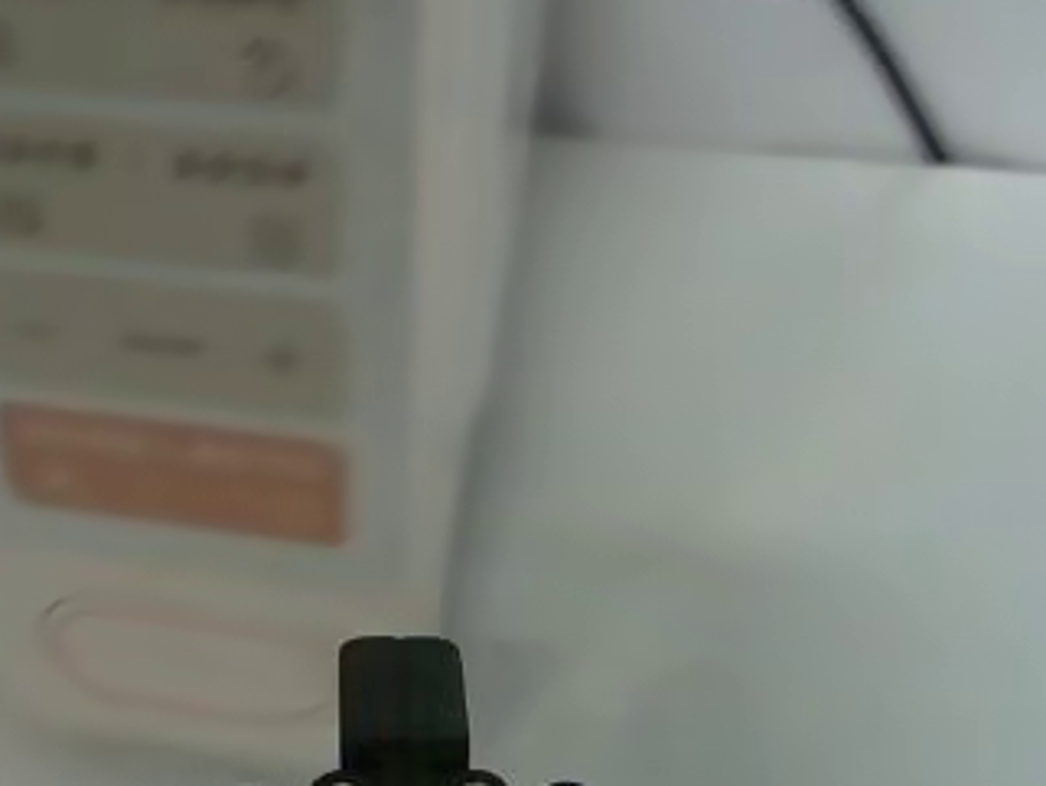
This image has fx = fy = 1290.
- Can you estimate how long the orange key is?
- 5.9 cm end to end.
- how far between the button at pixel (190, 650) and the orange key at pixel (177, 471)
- 4.3 cm or so.
